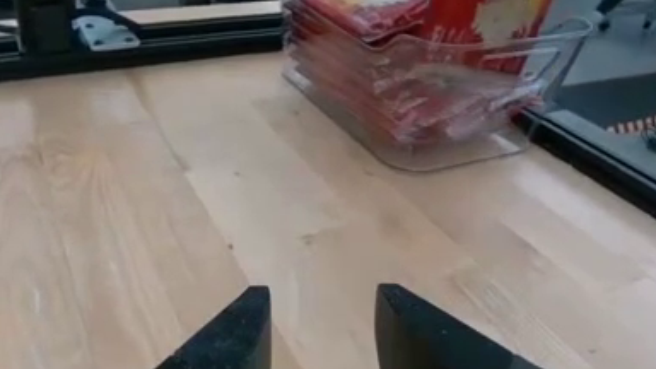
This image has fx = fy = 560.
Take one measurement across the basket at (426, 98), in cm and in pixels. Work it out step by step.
Real span ≈ 23.1 cm
Edge pixels: (285, 42), (545, 107)
Span in pixels = sqrt((545 - 285)^2 + (107 - 42)^2) = 268 px
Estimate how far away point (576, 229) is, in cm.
37.9
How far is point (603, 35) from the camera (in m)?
3.62
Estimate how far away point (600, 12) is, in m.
3.79
